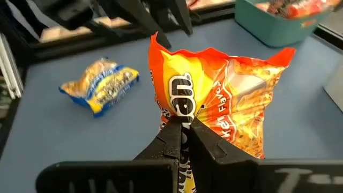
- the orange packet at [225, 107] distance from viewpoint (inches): 4.5
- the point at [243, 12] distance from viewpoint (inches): 18.0
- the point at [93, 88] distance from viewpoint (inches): 13.0
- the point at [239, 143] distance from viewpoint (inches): 4.7
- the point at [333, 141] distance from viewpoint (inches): 10.5
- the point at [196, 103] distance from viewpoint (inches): 3.7
